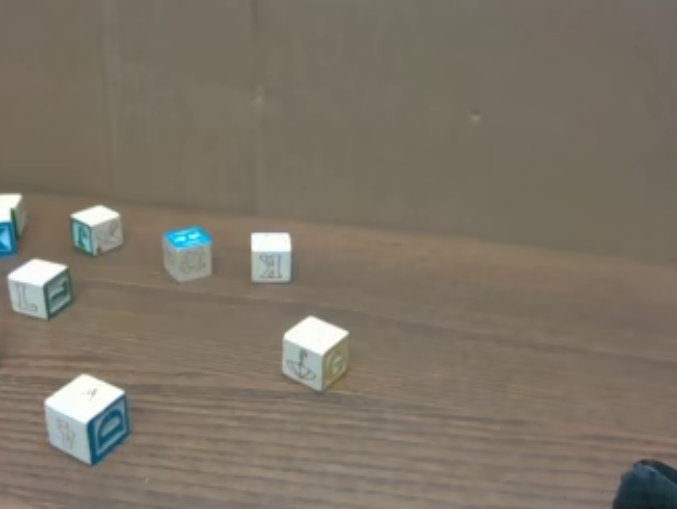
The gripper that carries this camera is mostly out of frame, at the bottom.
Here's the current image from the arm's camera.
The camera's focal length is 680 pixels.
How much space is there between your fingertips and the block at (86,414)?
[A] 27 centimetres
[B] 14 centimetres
A
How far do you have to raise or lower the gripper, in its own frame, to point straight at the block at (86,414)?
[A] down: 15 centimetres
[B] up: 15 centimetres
A
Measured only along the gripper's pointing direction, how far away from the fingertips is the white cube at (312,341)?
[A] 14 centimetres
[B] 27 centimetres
B
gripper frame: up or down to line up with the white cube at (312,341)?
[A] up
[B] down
B
